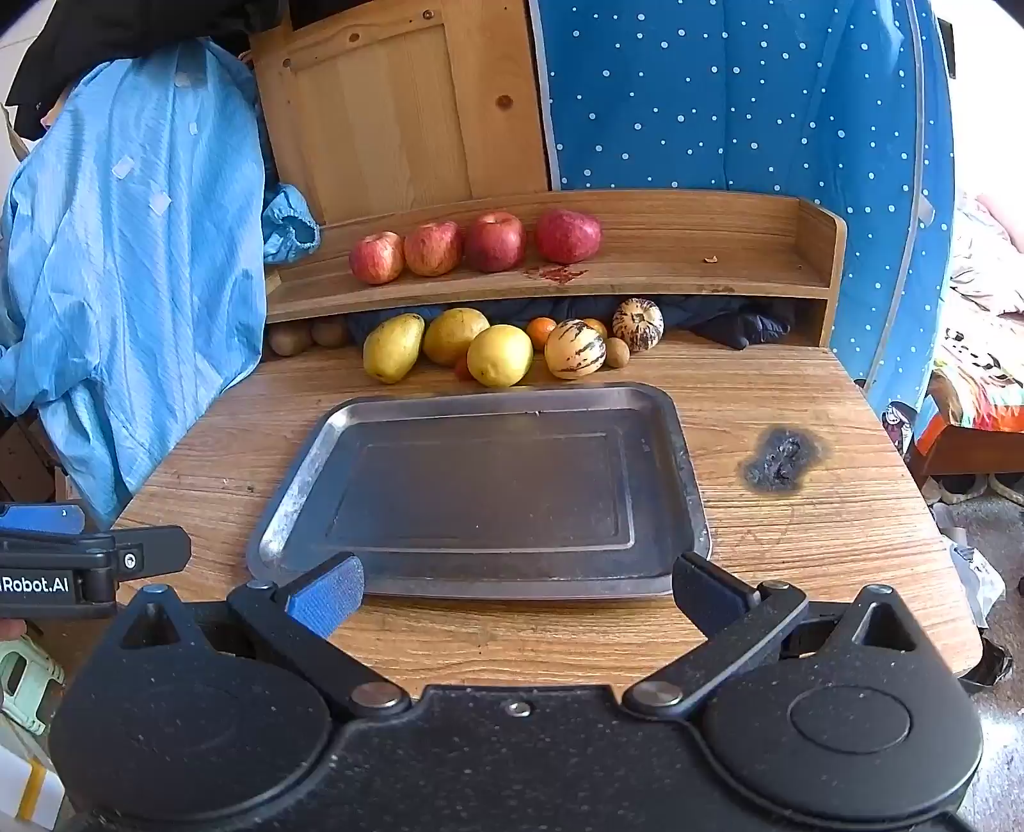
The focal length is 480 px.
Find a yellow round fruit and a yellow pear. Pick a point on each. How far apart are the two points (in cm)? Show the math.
Yellow round fruit: at (500, 356), depth ≈ 40.1 cm
Yellow pear: at (392, 347), depth ≈ 43.6 cm
Gap in the image plane ≈ 10.4 cm
Depth gap = 43.6 − 40.1 = 3.5 cm
Straight-line distance = √(gap in the image plane² + depth gap²) = √(10.4² + 3.5²) = 11.0 cm
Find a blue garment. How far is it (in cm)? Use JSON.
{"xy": [128, 255], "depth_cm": 35.1}
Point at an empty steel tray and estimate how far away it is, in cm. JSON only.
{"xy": [288, 505], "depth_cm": 33.1}
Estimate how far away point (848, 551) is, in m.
0.243
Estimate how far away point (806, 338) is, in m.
0.432
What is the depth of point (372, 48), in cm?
39.0
